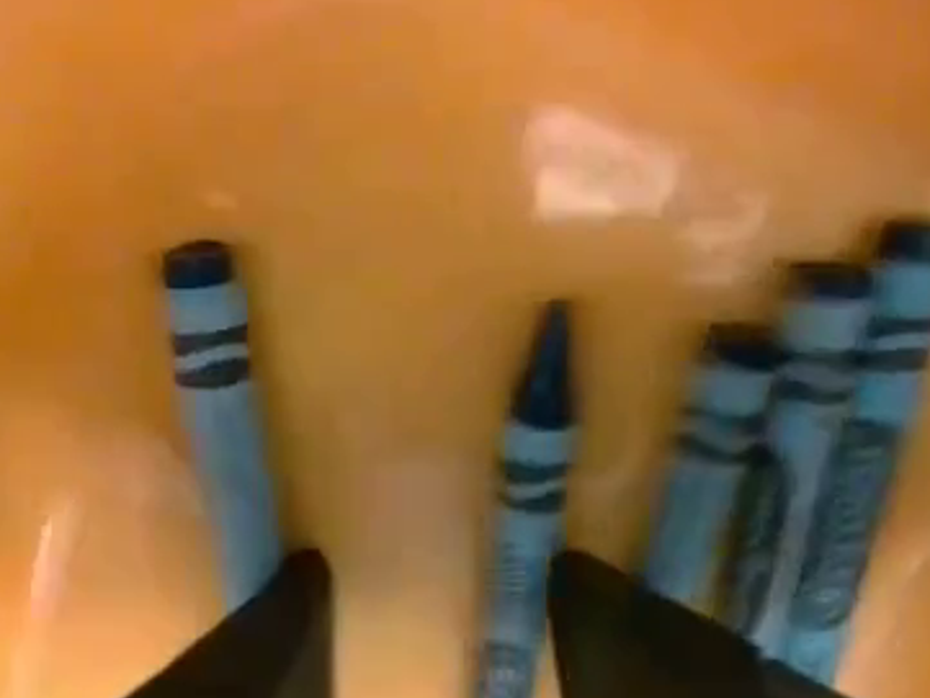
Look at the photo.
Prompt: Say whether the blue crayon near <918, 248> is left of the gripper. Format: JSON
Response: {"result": false}

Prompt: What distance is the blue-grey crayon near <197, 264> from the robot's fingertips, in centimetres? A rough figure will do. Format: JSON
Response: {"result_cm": 5}

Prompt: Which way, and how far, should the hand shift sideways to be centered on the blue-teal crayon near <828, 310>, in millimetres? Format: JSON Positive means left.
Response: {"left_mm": -39}

